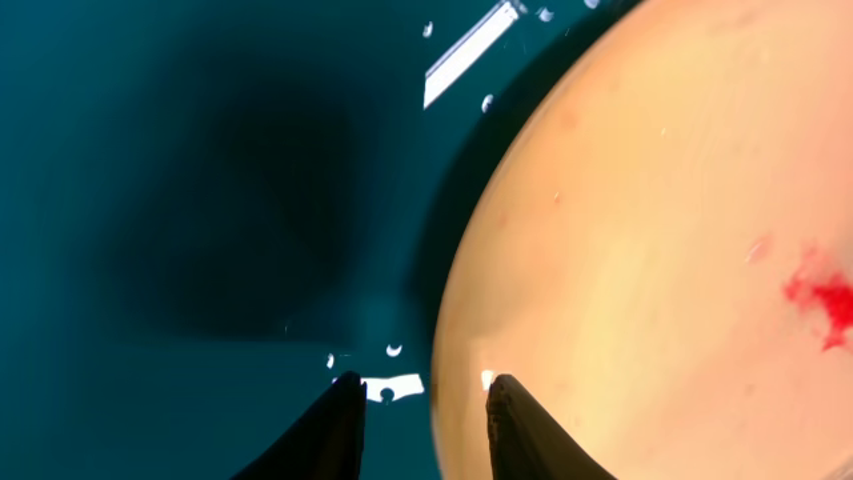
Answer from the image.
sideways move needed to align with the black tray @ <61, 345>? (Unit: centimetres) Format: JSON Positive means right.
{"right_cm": null}
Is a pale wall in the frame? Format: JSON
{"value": false}
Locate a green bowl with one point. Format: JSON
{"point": null}
